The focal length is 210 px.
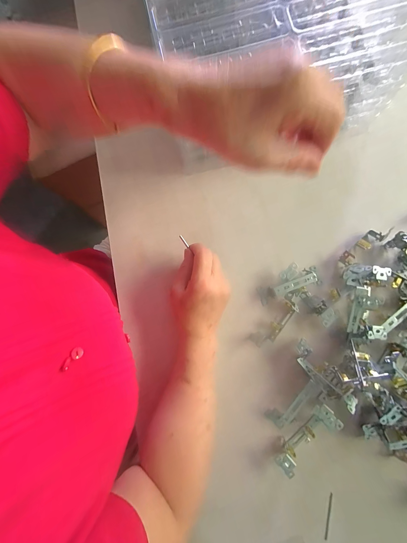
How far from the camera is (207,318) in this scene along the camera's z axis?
0.300 meters

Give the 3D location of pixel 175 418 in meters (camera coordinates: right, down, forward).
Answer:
(-0.037, 0.194, 0.283)

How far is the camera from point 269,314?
0.346 meters

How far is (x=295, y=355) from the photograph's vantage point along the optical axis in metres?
0.332

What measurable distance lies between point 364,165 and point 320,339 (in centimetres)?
31.4

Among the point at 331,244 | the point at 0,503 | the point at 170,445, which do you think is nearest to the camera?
the point at 0,503

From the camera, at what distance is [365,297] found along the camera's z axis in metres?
0.303

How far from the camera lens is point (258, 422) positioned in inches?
12.95

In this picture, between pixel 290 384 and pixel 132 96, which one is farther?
pixel 290 384

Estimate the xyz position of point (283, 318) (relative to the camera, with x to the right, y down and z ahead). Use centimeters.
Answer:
(12.8, 7.5, 34.3)

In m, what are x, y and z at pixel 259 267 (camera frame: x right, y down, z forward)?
(0.096, -0.007, 0.365)

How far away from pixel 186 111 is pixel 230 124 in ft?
0.122

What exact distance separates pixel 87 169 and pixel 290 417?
3.391ft

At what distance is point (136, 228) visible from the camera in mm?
382

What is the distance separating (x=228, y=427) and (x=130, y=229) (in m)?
0.360

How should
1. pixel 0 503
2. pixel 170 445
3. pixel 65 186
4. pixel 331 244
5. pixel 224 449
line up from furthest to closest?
pixel 65 186 → pixel 331 244 → pixel 224 449 → pixel 170 445 → pixel 0 503

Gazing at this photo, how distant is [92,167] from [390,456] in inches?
45.03

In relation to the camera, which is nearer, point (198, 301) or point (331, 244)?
point (198, 301)

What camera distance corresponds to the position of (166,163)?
1.299 feet

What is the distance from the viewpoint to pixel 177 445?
0.273m

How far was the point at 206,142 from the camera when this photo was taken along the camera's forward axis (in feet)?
0.587

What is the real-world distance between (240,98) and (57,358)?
260mm

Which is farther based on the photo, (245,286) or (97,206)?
(97,206)
